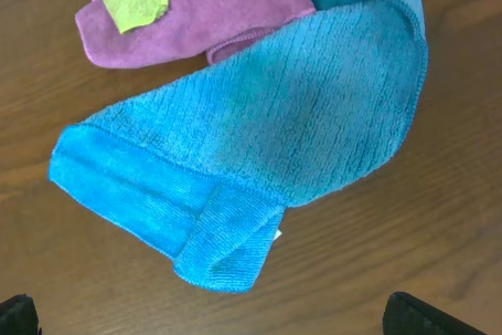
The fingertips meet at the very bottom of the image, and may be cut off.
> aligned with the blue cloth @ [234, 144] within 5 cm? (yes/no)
Yes.
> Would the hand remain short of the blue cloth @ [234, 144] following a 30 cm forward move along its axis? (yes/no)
No.
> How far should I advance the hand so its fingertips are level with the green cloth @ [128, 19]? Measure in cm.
Around 22.9 cm.
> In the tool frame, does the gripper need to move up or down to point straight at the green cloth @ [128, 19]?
Up.
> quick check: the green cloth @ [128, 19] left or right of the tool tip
Left.
